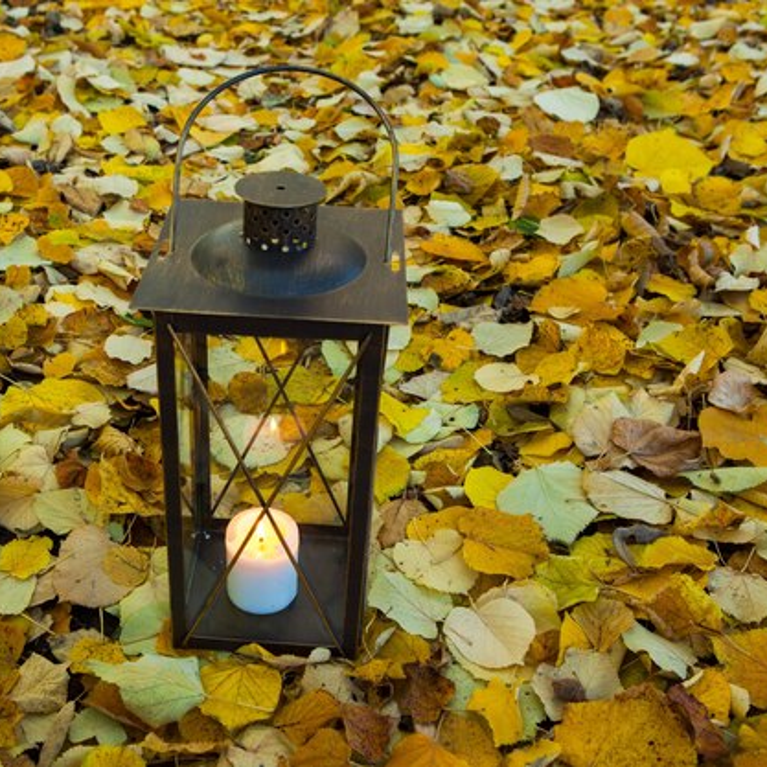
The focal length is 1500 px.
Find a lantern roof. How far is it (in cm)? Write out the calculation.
Pixel: (280, 276)
Edge pixels: (148, 265), (401, 269)
Span in pixels = sqrt((401 - 148)**2 + (269 - 265)**2) = 253 px
Actual span ~ 14.3 cm
Distance from the camera = focal length * actual span / span in pixels = 1500 * 14.3 / 253 = 84.8 cm
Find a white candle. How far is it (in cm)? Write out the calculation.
Pixel: (262, 561)
Edge pixels: (262, 510), (262, 613)
Span in pixels = 613 - 510 = 103 px
Actual span ~ 6.8 cm
Distance from the camera = focal length * actual span / span in pixels = 1500 * 6.8 / 103 = 99.0 cm
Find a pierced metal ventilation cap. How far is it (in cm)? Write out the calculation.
Pixel: (280, 210)
Edge pixels: (265, 173), (297, 252)
Span in pixels = sqrt((297 - 265)**2 + (252 - 173)**2) = 85 px
Actual span ~ 4.8 cm
Distance from the camera = focal length * actual span / span in pixels = 1500 * 4.8 / 85 = 84.7 cm
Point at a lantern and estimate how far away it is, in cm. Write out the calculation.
Pixel: (271, 401)
Edge pixels: (265, 644), (287, 65)
Span in pixels = sqrt((287 - 265)**2 + (644 - 65)**2) = 579 px
Actual span ~ 37.4 cm
Distance from the camera = focal length * actual span / span in pixels = 1500 * 37.4 / 579 = 96.9 cm
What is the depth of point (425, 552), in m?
1.061
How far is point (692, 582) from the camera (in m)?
1.021
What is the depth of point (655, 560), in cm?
104.0
